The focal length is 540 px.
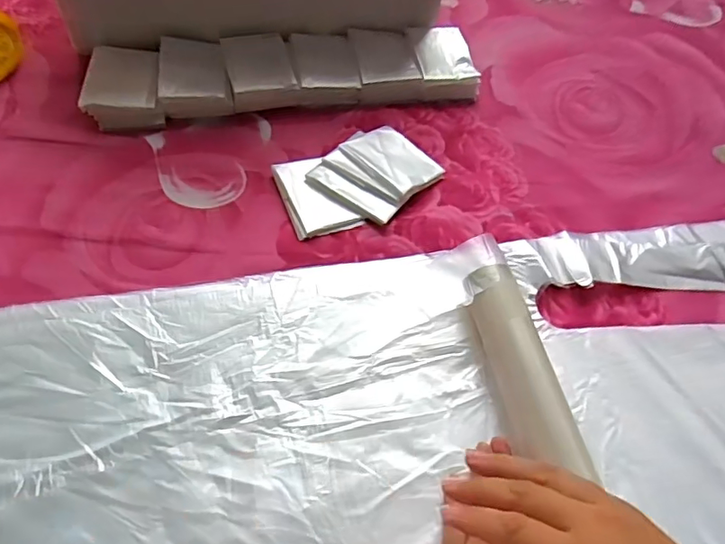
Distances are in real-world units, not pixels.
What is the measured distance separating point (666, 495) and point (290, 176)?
37.8 centimetres

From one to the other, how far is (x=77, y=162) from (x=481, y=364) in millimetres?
394

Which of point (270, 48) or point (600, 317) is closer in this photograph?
point (600, 317)

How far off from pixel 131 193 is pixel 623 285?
431mm

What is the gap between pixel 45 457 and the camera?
349 millimetres

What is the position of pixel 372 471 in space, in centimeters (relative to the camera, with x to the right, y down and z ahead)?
(0.6, 13.5, 36.6)

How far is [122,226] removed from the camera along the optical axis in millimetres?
454

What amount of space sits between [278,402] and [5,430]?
7.23 inches

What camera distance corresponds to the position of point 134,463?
35.4 centimetres

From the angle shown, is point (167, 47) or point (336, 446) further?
point (167, 47)

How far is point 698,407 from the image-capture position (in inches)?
15.98

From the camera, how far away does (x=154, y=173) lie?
0.488 meters

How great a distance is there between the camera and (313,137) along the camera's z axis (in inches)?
20.80

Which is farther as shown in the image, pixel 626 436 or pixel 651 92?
pixel 651 92

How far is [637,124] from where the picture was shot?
57.2 cm

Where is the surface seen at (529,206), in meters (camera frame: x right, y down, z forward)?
(0.153, -0.060, 0.504)

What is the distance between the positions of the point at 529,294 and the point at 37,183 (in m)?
0.432

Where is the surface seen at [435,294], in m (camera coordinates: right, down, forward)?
(0.056, 0.018, 0.418)

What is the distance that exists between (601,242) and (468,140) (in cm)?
16.2

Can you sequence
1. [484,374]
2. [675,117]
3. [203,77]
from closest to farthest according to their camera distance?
[484,374], [203,77], [675,117]

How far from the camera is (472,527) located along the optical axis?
0.878ft

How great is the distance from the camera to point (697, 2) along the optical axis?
694 mm

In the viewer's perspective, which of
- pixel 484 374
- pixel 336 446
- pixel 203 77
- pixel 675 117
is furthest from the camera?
pixel 675 117
